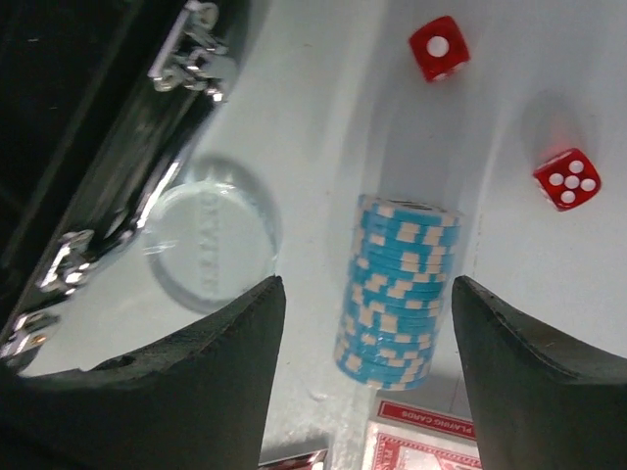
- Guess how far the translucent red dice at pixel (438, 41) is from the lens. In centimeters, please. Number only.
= 14.5
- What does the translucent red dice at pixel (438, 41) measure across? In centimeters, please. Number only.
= 1.7
